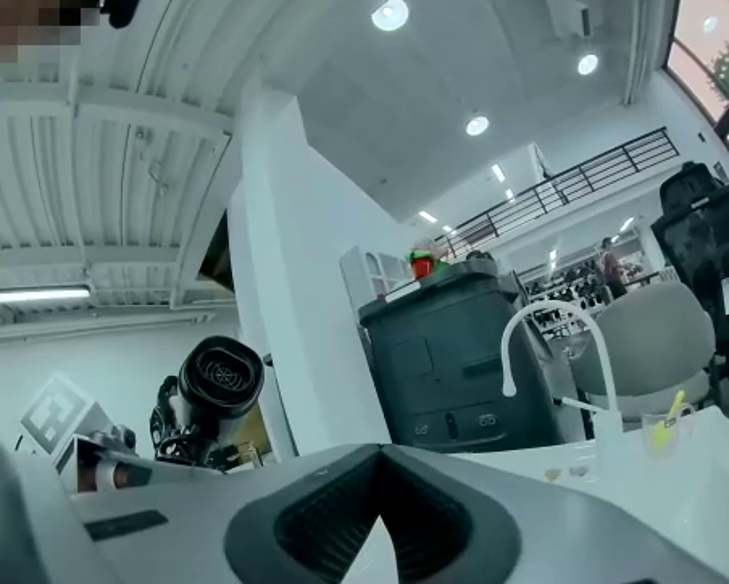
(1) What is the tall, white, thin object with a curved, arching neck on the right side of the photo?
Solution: Faucet
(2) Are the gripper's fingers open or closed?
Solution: The gripper is closed, with its fingertips meeting.
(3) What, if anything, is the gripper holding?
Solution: The gripper is not holding anything.
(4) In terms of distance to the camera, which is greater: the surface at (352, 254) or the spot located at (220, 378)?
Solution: The surface at (352, 254)
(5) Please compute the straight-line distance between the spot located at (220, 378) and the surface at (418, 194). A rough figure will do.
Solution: 6.9 metres
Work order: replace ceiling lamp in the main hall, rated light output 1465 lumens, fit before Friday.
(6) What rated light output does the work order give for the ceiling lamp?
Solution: The rated light output is 1465 lumens.
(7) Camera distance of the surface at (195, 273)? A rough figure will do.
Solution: 2.7 metres
